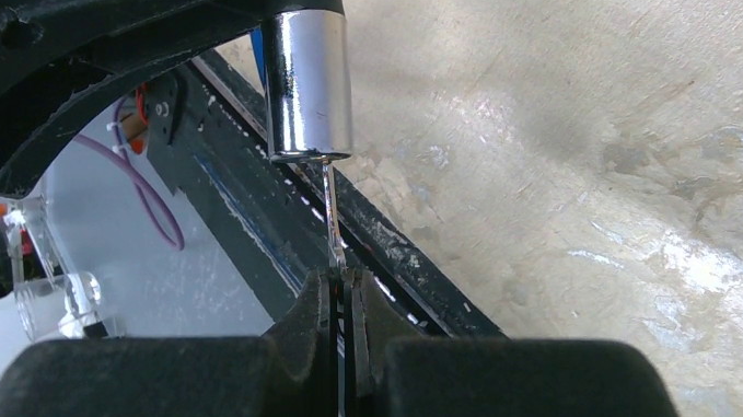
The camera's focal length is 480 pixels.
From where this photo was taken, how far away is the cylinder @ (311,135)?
Approximately 0.128 meters.
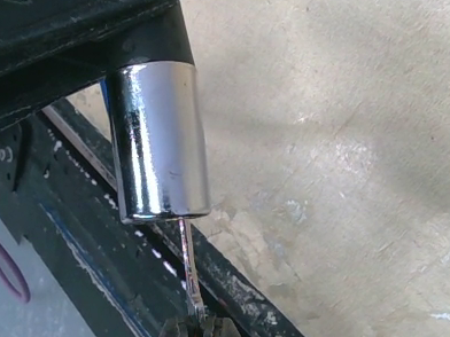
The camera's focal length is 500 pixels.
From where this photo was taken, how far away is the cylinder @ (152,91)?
Approximately 0.125 meters.
